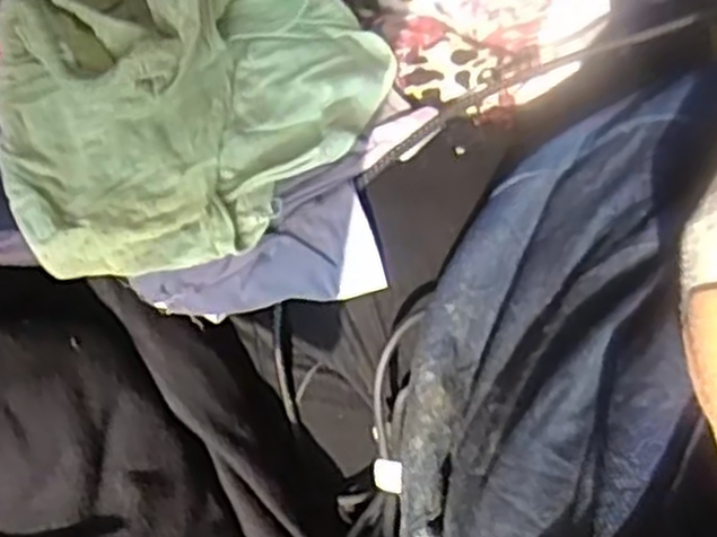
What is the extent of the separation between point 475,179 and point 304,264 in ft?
0.33

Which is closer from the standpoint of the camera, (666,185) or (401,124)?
(666,185)

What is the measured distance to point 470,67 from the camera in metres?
0.49

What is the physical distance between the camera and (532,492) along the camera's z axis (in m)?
0.28

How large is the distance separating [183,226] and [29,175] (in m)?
0.09

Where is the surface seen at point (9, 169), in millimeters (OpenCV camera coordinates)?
(-174, -49, 457)

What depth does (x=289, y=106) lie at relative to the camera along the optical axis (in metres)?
0.47

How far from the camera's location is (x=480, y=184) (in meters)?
0.46

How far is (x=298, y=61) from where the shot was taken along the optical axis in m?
0.48

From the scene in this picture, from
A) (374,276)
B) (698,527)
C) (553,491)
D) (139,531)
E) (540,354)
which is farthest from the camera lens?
(374,276)

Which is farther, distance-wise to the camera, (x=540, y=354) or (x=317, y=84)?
(x=317, y=84)

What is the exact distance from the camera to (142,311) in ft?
1.47

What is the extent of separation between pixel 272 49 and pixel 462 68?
10.1 cm

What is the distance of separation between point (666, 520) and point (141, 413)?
9.85 inches

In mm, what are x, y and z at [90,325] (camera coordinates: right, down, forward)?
(-128, 28, 434)

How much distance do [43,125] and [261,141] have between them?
4.48 inches

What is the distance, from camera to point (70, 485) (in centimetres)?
37.6

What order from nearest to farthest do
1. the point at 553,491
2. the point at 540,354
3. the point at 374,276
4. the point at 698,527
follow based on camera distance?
the point at 698,527
the point at 553,491
the point at 540,354
the point at 374,276

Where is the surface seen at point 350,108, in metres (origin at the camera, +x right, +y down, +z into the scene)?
(-0.004, -0.080, 0.468)

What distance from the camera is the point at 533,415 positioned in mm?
288

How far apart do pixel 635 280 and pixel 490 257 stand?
9.8cm

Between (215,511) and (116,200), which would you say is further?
(116,200)

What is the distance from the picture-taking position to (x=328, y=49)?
1.591 ft
